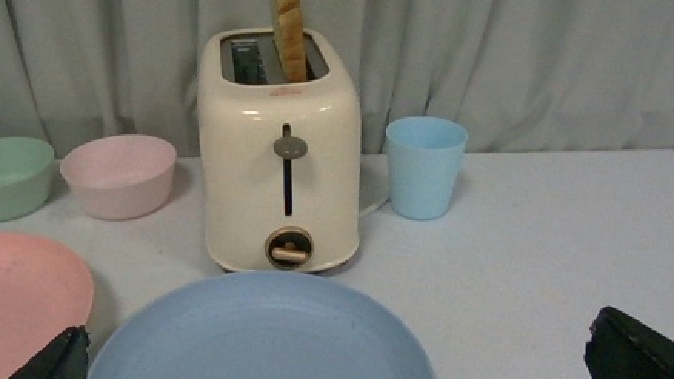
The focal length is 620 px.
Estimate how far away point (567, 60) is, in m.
0.636
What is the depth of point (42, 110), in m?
0.687
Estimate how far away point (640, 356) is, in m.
0.084
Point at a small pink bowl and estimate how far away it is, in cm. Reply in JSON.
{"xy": [97, 168], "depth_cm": 66.4}
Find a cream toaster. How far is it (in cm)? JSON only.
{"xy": [279, 139], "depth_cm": 44.4}
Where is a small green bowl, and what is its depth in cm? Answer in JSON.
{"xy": [5, 168], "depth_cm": 67.8}
